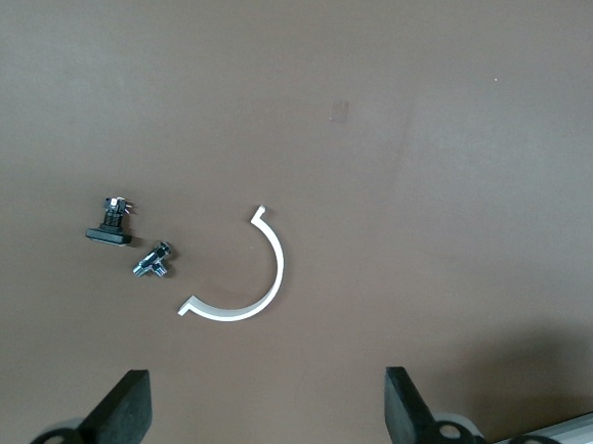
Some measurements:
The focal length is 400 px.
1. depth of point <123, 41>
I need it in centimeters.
approx. 51.7 centimeters
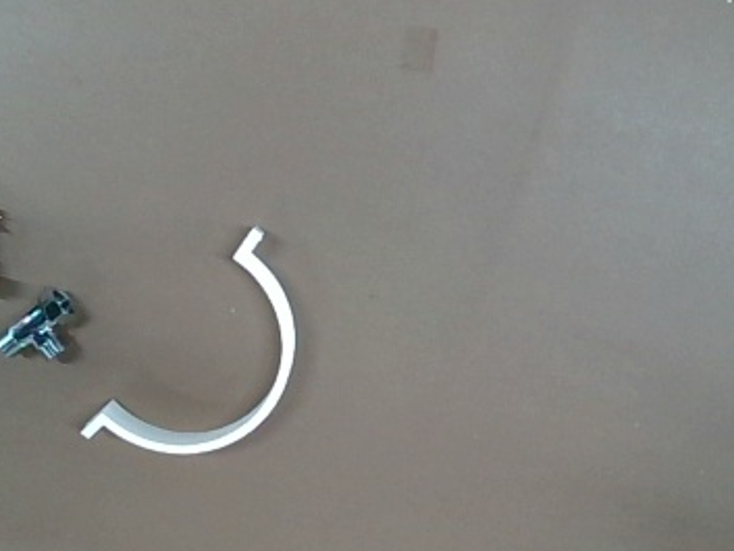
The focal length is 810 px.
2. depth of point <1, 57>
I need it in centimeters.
approx. 54.5 centimeters
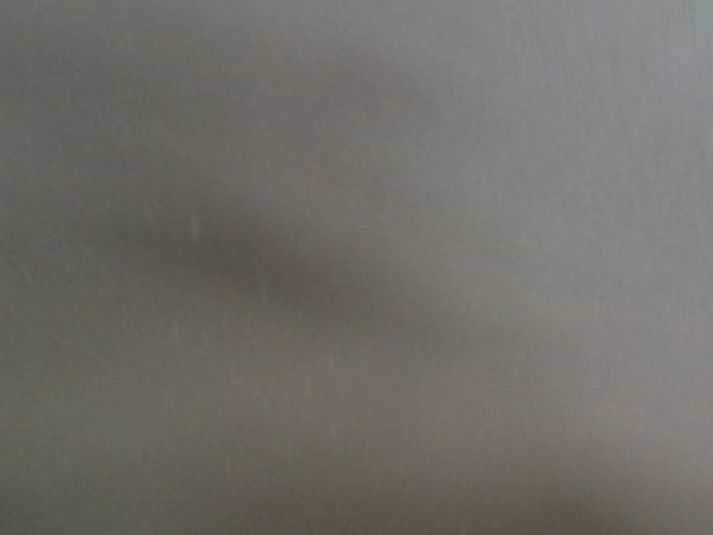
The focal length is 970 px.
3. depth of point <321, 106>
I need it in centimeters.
approx. 31.4 centimeters
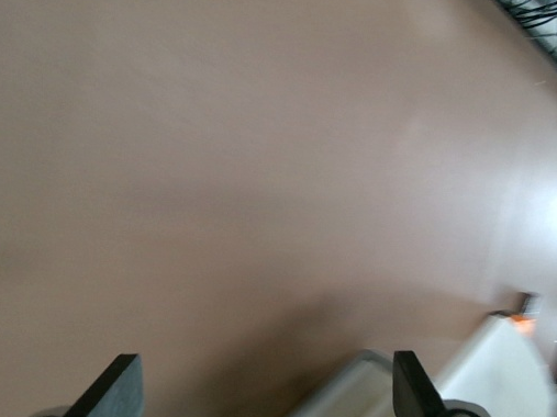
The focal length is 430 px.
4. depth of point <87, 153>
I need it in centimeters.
approx. 36.1 centimeters
